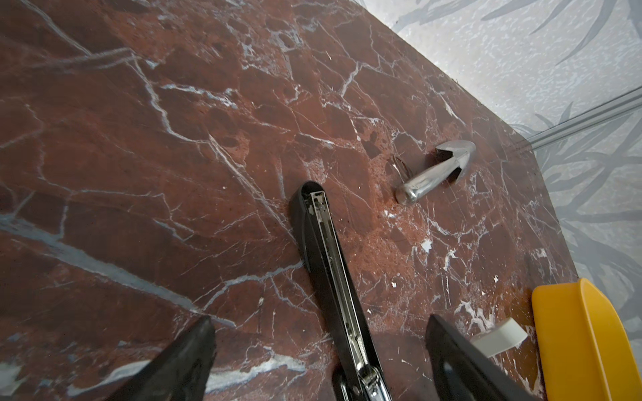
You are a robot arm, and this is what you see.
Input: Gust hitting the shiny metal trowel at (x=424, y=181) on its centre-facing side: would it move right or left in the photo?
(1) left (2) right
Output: (2)
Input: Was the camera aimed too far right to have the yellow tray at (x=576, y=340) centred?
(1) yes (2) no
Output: (2)
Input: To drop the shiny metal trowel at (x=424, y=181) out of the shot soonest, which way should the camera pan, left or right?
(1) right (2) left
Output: (2)
